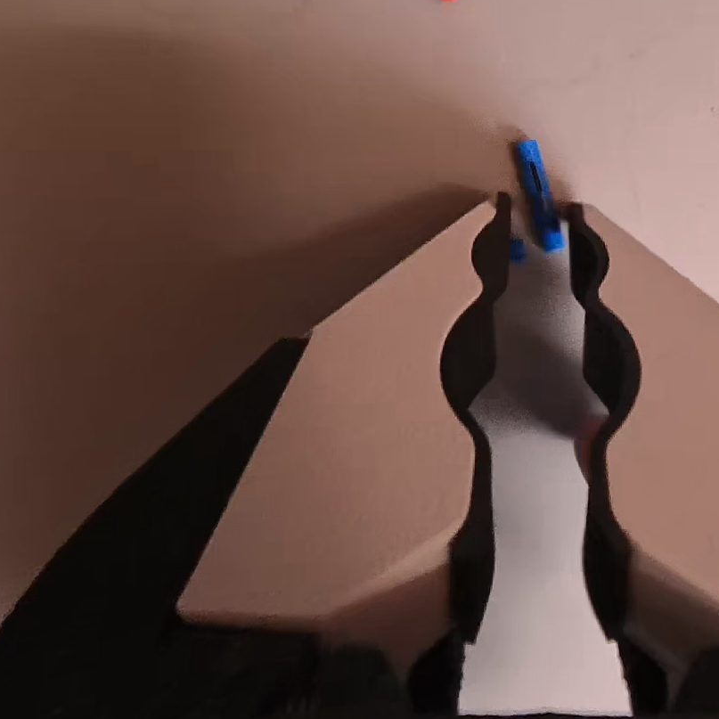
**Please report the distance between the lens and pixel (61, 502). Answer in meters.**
0.182 meters.

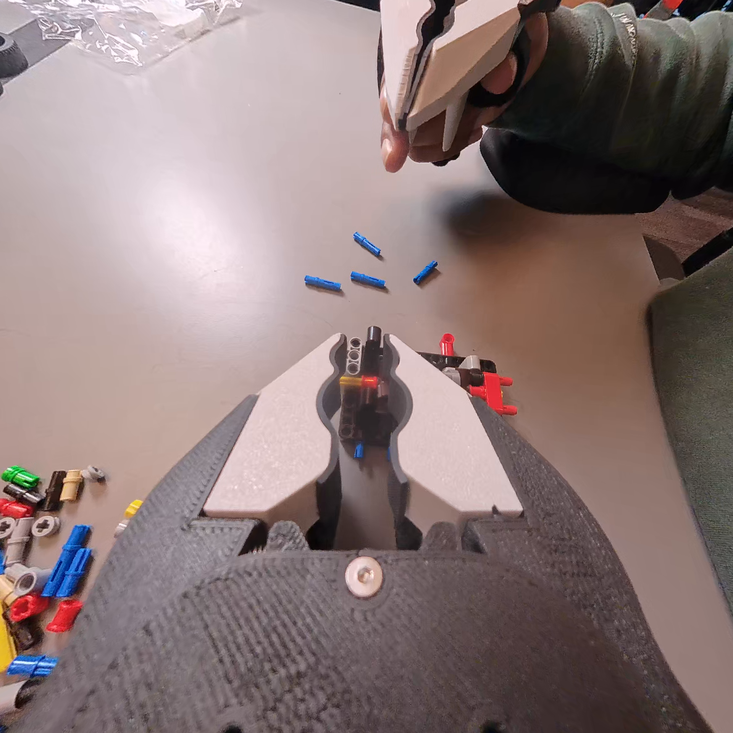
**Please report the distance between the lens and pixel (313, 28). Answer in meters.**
0.386 meters.

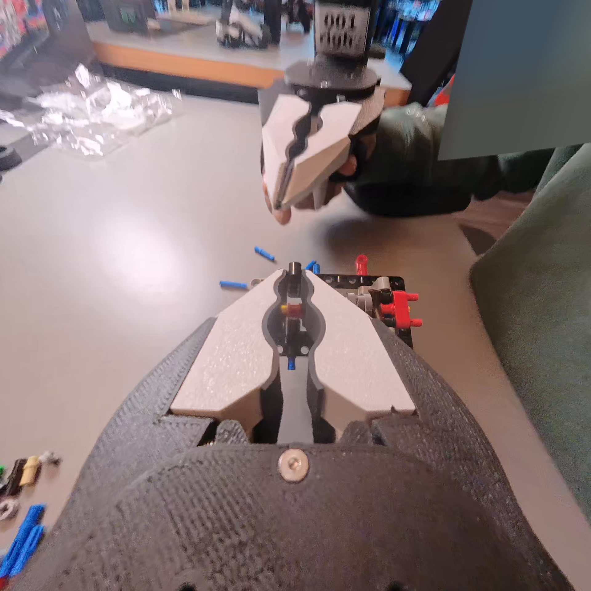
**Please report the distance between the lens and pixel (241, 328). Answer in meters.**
0.091 meters.

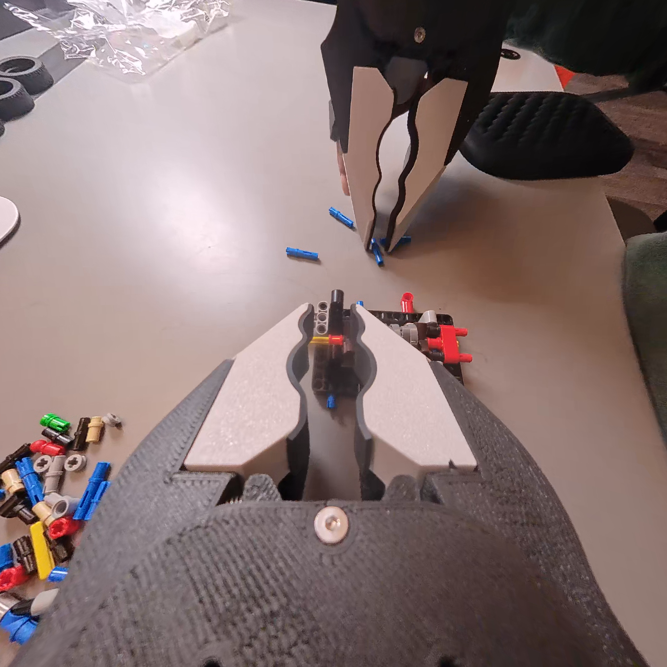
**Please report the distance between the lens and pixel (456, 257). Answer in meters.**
0.223 meters.

